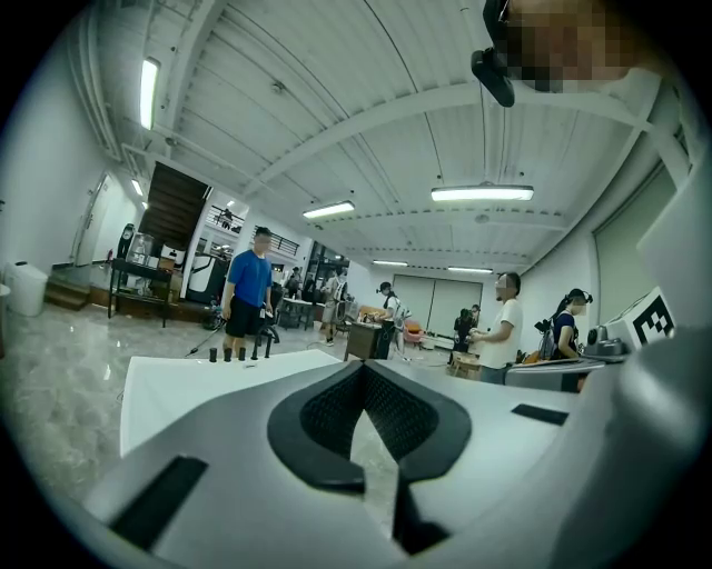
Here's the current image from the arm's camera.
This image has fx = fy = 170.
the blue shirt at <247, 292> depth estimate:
1.50 m
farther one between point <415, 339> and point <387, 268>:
point <387, 268>
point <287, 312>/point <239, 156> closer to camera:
point <239, 156>
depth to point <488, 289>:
4.59 m
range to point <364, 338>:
2.65 m
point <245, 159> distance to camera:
1.95 m
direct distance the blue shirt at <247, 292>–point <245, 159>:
2.14 m
